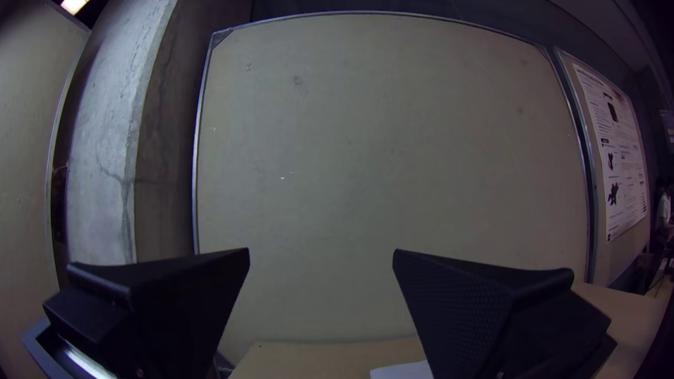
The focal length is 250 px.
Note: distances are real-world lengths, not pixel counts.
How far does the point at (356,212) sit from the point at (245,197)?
30.5 centimetres
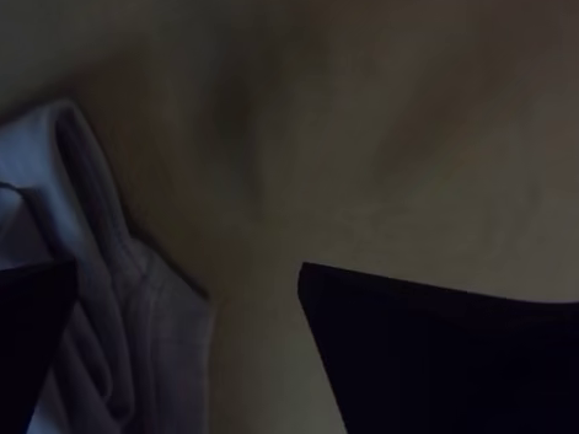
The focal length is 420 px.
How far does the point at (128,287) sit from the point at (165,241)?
2.0 centimetres
